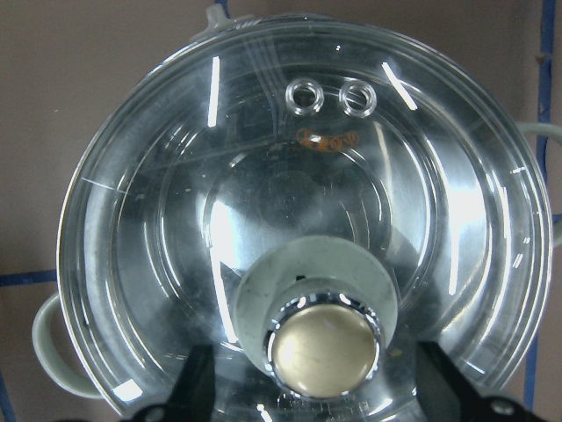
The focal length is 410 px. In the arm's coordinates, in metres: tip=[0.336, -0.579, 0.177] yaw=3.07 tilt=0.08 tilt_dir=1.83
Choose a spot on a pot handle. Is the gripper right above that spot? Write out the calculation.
Pot handle: pixel (75, 382)
Where the gripper would land: (312, 358)
Offset right in the picture ≈ -0.124 m
Offset up in the picture ≈ -0.042 m
Picture right, in the arm's axes = (cos(yaw), sin(yaw)) = (cos(3.07), sin(3.07)) = (-0.997, 0.072)
Picture up, in the arm's axes = (-sin(yaw), cos(yaw)) = (-0.072, -0.997)
Move = offset right × picture right + offset up × picture up = -0.124 × (-0.997, 0.072) + (-0.042) × (-0.072, -0.997) = (0.127, 0.033) m
New position = tip + move = (0.336, -0.579) + (0.127, 0.033) = (0.463, -0.546) m
Length of the move = √(0.127² + 0.033²) = 0.131 m
Lined up (within 0.02 m)? 0.131 ≥ 0.02, so no
